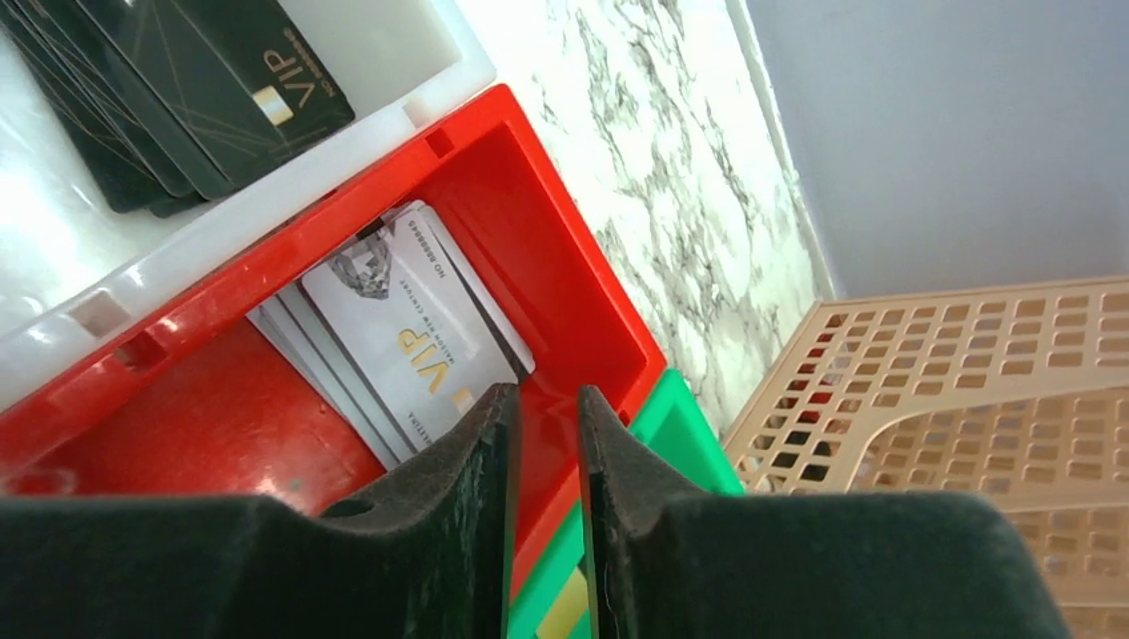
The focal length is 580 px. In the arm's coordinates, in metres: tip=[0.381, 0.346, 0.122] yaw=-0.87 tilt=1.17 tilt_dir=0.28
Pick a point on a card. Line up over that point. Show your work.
Card: pixel (221, 56)
Where the gripper would land: (385, 396)
Error right in the image ≈ -0.062 m
Error up in the image ≈ 0.110 m
Image right, in the arm's axes = (cos(yaw), sin(yaw)) = (cos(-0.87), sin(-0.87)) = (0.645, -0.764)
Image up, in the arm's axes = (-sin(yaw), cos(yaw)) = (0.764, 0.645)
Move = error right * image right + error up * image up = -0.062 * (0.645, -0.764) + 0.110 * (0.764, 0.645) = (0.044, 0.118) m
Target = tip + move = (0.381, 0.346) + (0.044, 0.118) = (0.425, 0.464) m
Length of the move = sqrt(0.044^2 + 0.118^2) = 0.126 m
Lined up already (within 0.02 m)? 0.126 >= 0.02, so no
